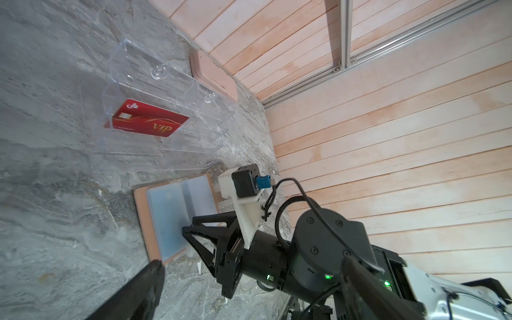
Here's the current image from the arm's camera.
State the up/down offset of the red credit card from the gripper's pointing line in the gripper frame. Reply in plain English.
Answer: The TCP, moving up or down in the tool frame to center on the red credit card, needs to go 3.9cm up.
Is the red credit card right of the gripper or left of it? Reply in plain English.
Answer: The lateral correction needed for the red credit card is to the left.
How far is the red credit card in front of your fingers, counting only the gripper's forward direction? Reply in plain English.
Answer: Looking down the gripper's axis, the fingertips are behind the red credit card by 14.9cm.
